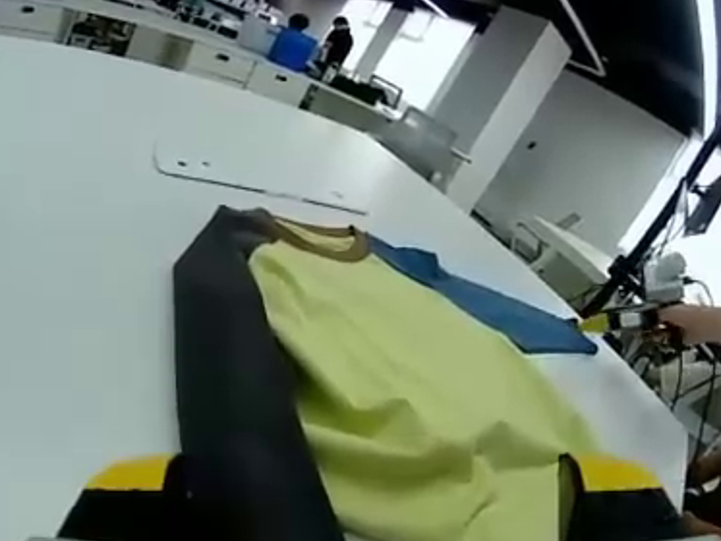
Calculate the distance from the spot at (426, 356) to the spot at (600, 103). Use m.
5.37 m
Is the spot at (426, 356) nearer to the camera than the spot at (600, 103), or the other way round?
The spot at (426, 356)
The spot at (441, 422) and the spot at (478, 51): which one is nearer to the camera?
The spot at (441, 422)
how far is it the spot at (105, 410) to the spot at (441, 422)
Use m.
0.17 m
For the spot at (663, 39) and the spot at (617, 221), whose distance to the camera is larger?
The spot at (617, 221)
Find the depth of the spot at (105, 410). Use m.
0.15 m
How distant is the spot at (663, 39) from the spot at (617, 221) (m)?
2.24 m
